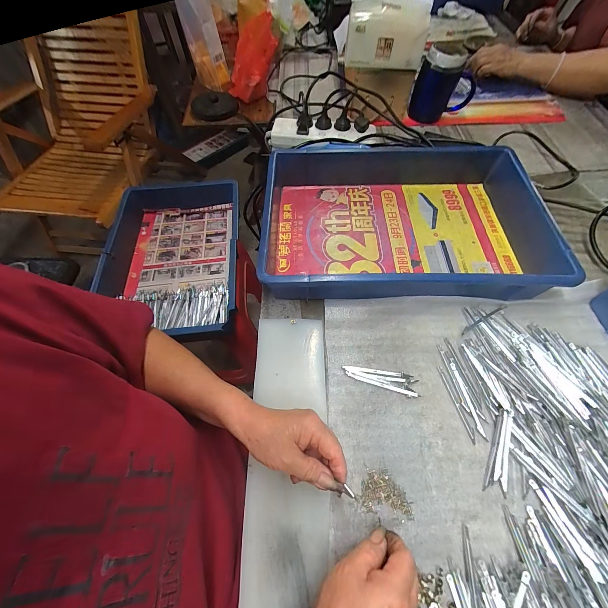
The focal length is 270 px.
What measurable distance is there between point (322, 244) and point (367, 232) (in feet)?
0.275

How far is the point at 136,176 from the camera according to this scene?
3.236 feet

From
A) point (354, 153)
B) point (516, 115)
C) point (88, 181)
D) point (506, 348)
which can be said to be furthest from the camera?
point (88, 181)

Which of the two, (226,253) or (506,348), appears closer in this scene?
(506,348)

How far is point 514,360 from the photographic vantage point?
0.349 m

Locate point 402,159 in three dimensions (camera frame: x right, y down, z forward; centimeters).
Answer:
(17.4, -25.6, 47.5)

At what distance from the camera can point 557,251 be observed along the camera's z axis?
0.367 metres

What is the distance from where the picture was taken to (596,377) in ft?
1.096

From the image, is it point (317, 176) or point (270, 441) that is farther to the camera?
point (317, 176)

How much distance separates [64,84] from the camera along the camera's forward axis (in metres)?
0.936

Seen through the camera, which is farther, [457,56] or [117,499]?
[457,56]

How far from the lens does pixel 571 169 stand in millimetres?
524

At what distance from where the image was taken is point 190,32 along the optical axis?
0.729 m

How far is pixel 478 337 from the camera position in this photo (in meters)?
0.376

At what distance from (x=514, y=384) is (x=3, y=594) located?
46.1cm

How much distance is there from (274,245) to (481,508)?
1.439ft

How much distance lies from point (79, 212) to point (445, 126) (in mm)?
1096

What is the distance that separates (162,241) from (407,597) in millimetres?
743

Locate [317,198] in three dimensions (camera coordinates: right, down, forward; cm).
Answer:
(2.7, -20.3, 51.5)

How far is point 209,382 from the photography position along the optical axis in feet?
0.977

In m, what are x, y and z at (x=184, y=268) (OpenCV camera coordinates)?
(-0.284, -0.084, 0.636)

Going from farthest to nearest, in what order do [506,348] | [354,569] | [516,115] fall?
1. [516,115]
2. [506,348]
3. [354,569]

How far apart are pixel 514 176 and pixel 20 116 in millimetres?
1516
